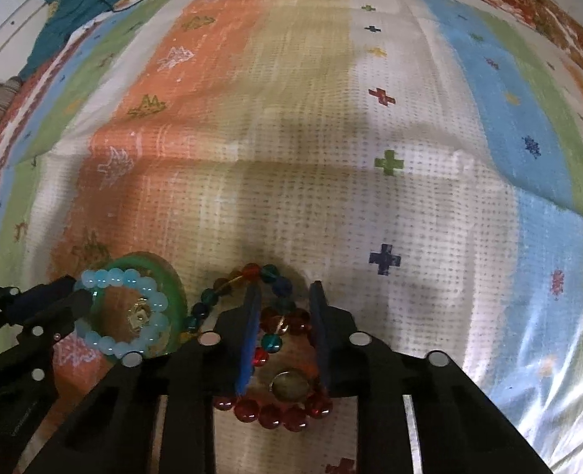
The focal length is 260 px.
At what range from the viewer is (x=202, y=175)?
0.145 m

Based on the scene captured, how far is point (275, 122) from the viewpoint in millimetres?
150

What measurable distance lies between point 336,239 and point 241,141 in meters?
0.083

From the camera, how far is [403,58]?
16.3 cm

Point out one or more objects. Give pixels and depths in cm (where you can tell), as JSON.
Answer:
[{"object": "red beads", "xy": [278, 413], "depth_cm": 10.6}, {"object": "bangle", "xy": [179, 296]}]

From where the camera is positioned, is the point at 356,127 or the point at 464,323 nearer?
the point at 464,323

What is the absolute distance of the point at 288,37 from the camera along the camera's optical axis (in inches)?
7.12

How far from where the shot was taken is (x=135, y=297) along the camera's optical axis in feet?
0.432

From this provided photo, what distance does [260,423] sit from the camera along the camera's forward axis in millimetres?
104

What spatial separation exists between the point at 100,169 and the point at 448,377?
240mm

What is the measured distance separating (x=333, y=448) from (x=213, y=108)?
221 mm

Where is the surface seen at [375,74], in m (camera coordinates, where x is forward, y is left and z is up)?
(0.158, -0.063, 0.121)

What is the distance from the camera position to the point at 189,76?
0.583 feet

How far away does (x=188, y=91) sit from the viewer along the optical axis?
0.172 m

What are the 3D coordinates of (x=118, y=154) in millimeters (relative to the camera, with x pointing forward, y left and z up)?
(159, 132, 63)

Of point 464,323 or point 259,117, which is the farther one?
point 259,117

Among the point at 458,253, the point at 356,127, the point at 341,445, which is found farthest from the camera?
the point at 356,127
